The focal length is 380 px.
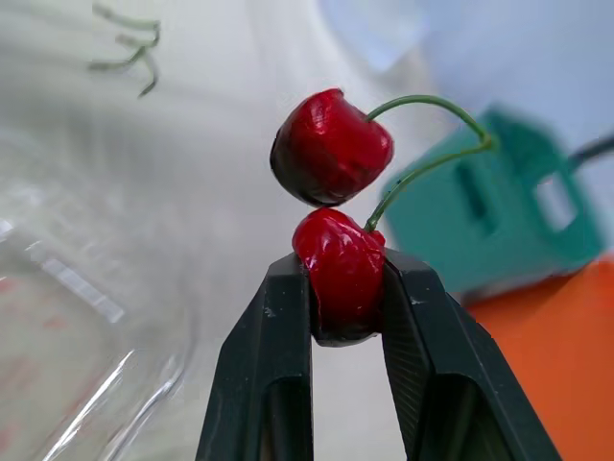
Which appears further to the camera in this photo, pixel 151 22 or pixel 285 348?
pixel 151 22

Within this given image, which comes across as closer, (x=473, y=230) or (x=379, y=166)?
(x=379, y=166)

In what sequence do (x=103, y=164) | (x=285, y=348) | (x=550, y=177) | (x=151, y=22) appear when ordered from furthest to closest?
1. (x=550, y=177)
2. (x=151, y=22)
3. (x=103, y=164)
4. (x=285, y=348)

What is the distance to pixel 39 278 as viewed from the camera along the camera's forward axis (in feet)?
0.693

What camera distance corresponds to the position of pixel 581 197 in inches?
18.22

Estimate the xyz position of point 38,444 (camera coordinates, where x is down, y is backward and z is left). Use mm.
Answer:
(105, -185, 134)

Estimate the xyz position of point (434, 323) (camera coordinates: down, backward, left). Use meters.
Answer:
(0.016, -0.064, -0.021)

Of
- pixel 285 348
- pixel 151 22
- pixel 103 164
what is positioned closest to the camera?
pixel 285 348

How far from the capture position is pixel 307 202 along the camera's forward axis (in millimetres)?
97

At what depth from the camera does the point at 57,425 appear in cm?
19.2

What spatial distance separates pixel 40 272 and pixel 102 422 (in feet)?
0.297

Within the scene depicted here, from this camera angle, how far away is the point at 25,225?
21.4 cm

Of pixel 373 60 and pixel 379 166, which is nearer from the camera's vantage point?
pixel 379 166

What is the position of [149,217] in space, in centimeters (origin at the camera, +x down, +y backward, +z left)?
(-1.0, -26.3, 11.2)

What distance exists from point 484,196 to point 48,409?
35.1 cm

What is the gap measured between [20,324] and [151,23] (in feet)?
0.852

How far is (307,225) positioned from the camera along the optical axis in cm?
8.9

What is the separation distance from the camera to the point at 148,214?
0.263 metres

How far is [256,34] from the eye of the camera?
41.2cm

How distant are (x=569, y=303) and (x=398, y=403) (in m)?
0.355

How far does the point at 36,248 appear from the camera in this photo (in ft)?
0.702

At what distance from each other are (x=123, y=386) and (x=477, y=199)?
12.47 inches

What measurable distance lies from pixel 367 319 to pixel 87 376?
7.65 inches
